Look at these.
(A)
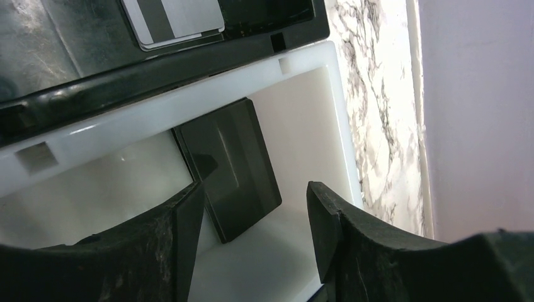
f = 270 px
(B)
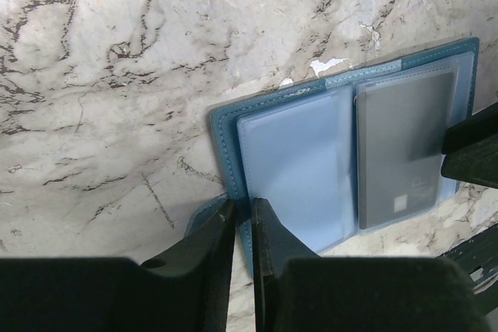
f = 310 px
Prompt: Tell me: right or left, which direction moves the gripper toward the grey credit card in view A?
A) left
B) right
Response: A) left

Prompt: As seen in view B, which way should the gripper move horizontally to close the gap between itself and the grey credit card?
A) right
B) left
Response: A) right

